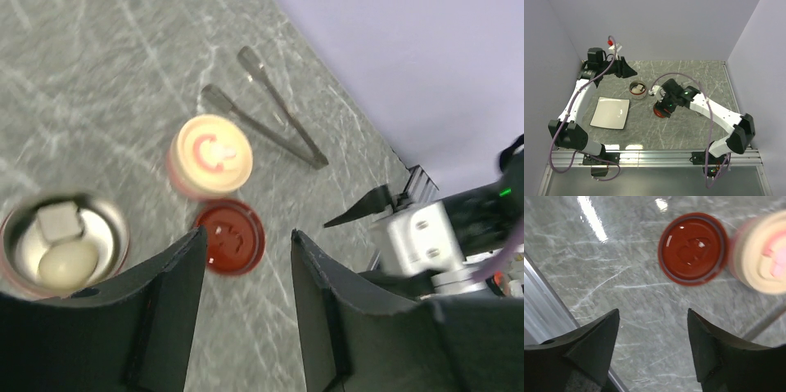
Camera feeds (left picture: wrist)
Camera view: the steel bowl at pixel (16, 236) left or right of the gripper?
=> left
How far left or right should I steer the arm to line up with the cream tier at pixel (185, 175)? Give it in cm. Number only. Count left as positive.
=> 9.6
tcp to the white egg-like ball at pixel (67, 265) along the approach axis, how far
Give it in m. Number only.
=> 0.068
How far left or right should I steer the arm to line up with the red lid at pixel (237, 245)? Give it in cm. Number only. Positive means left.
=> 3.1
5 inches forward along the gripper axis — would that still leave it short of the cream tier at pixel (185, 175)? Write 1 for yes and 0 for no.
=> 1
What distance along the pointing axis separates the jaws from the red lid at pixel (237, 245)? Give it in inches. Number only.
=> 6.8
